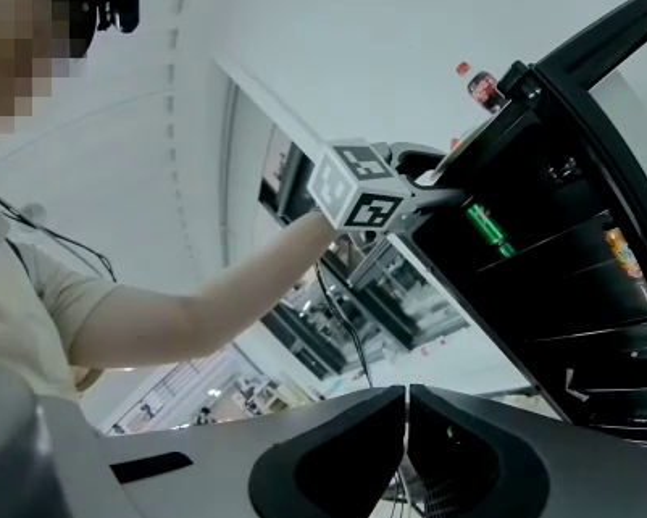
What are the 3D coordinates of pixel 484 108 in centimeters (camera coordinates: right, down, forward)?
(30.1, -31.7, 37.9)

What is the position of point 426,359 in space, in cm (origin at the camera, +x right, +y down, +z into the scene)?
(62.6, 64.6, 137.8)

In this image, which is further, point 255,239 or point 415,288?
point 255,239

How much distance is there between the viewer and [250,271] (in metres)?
0.329

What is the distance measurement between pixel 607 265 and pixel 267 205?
6.553 feet

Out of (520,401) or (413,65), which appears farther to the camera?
(520,401)

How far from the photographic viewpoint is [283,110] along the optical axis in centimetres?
103.3

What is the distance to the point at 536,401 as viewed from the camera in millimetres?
731

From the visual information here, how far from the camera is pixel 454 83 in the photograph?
0.434 m

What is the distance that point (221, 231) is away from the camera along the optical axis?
2.844m

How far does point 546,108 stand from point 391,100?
57.2 cm

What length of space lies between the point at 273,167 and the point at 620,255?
5.928 ft

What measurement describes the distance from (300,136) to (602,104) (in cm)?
105.9

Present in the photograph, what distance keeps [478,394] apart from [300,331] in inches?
92.74

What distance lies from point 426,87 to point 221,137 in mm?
1763

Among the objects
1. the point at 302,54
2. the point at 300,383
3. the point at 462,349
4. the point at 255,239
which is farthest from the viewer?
the point at 300,383

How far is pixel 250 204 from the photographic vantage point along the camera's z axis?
2.111 meters

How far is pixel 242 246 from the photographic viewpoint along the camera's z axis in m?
2.735

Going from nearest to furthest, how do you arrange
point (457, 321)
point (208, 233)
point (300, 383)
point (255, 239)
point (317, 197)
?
point (317, 197)
point (457, 321)
point (255, 239)
point (208, 233)
point (300, 383)

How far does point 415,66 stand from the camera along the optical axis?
0.492 m

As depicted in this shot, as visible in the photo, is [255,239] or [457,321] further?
[255,239]

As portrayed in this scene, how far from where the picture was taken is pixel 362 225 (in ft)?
0.869

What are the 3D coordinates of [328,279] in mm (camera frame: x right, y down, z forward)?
(33, 157, 1866)
